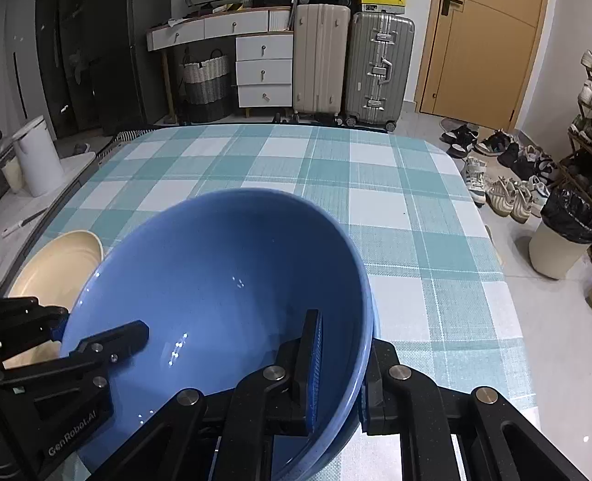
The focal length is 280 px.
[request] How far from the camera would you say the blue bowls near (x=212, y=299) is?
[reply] Looking through the camera, the blue bowls near (x=212, y=299) is about 192 mm away.
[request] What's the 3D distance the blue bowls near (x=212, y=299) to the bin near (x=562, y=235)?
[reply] Measured in 3D, the distance from the blue bowls near (x=212, y=299) to the bin near (x=562, y=235) is 1041 mm.
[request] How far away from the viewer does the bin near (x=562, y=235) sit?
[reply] The distance between the lens and the bin near (x=562, y=235) is 632 mm.
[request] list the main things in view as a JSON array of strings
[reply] ["blue bowl", "cream dish", "checked tablecloth", "black grippers", "suitcases", "white drawers", "woven basket", "shoes", "trash bin", "door", "white container"]
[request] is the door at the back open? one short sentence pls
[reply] No, the door is closed.
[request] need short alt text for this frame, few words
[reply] Robot grippers at a blue bowl on a checked tablecloth
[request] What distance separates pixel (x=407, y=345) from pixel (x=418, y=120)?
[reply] The straight-line distance between pixel (x=407, y=345) and pixel (x=418, y=120) is 1991 mm.
